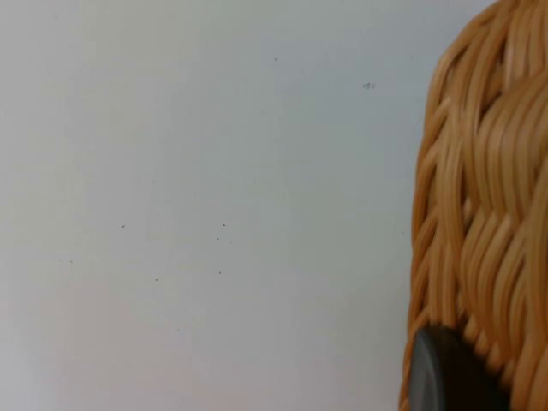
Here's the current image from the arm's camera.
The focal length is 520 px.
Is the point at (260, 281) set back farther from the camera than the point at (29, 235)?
Yes
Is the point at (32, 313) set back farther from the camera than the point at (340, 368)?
No
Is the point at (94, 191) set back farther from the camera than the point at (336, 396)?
No
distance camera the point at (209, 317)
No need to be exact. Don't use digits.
Nine inches
